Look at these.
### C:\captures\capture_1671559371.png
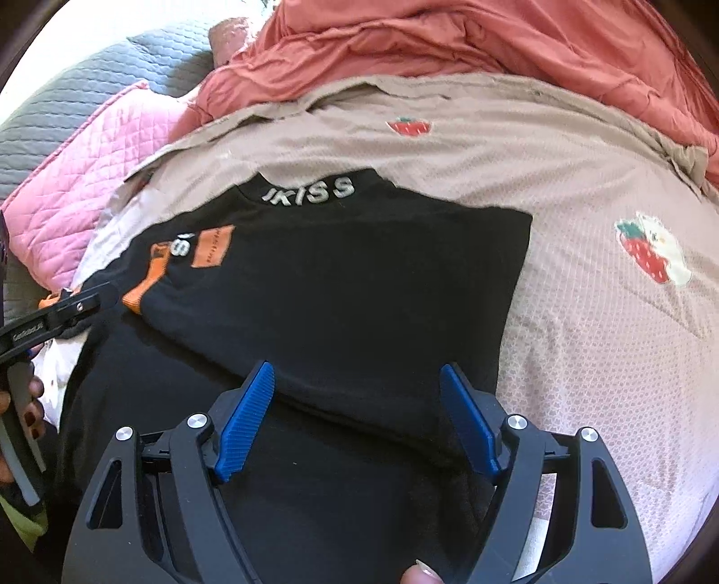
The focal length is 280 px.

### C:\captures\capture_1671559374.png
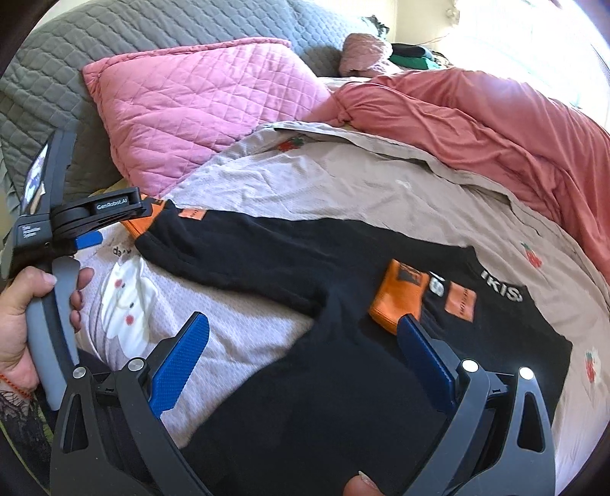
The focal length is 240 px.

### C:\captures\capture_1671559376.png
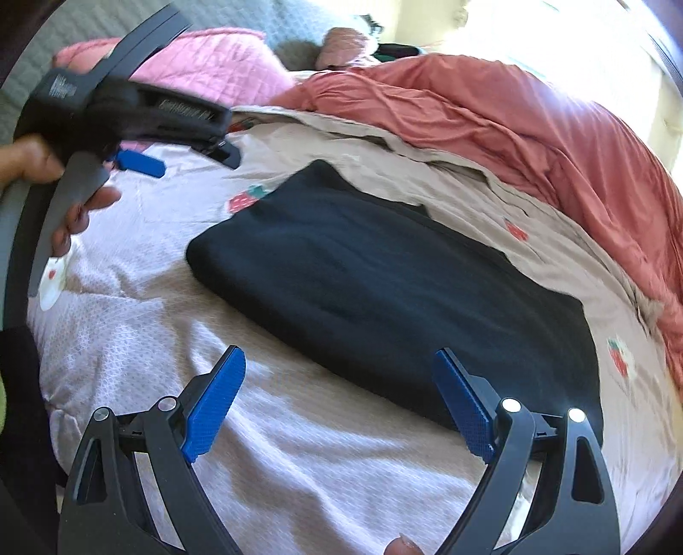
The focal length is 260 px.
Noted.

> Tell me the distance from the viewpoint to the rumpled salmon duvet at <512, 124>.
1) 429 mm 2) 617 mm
1) 429 mm
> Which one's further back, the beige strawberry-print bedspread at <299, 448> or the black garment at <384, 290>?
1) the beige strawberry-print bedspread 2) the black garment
2) the black garment
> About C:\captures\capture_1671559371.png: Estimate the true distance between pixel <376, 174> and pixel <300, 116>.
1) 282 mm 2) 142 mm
1) 282 mm
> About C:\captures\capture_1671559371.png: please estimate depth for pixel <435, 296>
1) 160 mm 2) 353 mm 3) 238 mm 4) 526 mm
1) 160 mm
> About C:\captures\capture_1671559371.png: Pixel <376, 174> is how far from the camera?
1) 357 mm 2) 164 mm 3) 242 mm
3) 242 mm
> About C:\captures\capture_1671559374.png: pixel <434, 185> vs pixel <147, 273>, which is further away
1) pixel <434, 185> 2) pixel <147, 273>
1) pixel <434, 185>
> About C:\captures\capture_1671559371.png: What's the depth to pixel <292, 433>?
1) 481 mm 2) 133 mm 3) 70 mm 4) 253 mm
2) 133 mm
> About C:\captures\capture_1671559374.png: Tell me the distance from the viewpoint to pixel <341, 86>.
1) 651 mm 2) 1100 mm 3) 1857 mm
1) 651 mm
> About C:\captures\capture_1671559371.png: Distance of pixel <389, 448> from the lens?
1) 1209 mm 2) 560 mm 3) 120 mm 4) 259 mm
3) 120 mm
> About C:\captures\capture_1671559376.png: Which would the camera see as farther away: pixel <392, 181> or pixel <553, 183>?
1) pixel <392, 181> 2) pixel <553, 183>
2) pixel <553, 183>
